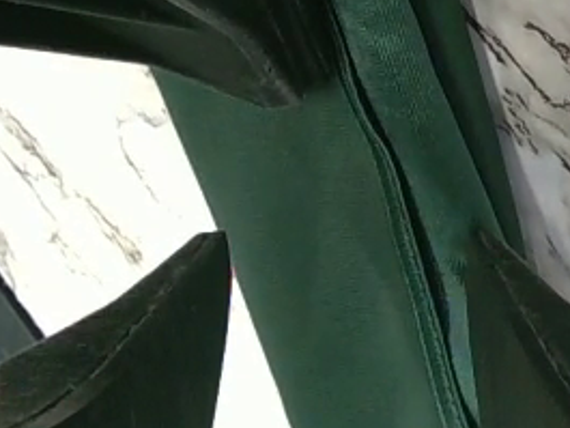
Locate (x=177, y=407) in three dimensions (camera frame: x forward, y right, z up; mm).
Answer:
(113, -14, -25)

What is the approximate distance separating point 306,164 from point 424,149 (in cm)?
3.3

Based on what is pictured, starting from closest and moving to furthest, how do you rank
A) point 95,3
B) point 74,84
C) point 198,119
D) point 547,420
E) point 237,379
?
point 547,420, point 95,3, point 198,119, point 74,84, point 237,379

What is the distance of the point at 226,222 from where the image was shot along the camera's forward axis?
0.644 ft

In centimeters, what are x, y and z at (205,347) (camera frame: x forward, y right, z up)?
(13.1, -1.2, -2.0)

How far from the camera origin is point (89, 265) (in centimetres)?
30.4

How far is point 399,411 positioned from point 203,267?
0.260 ft

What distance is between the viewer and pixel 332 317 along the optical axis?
190 mm

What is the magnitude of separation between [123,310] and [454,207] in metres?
0.069

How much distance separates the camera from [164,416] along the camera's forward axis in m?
0.107

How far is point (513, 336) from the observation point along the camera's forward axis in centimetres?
9.8

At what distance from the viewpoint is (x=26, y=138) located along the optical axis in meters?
0.286

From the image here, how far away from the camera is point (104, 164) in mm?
259

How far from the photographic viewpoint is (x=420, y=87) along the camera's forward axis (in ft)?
0.474

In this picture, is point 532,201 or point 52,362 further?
point 532,201

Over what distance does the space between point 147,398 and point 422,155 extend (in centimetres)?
7.3

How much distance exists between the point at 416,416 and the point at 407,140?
0.068 metres

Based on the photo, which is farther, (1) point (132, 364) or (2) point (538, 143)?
(2) point (538, 143)

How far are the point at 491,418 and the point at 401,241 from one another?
0.180 ft

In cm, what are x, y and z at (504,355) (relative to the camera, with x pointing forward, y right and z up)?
(10.4, 2.7, -1.8)

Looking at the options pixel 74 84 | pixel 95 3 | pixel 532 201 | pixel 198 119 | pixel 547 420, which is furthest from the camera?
pixel 74 84

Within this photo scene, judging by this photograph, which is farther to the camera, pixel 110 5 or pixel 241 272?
pixel 241 272

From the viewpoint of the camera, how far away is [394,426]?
0.192m
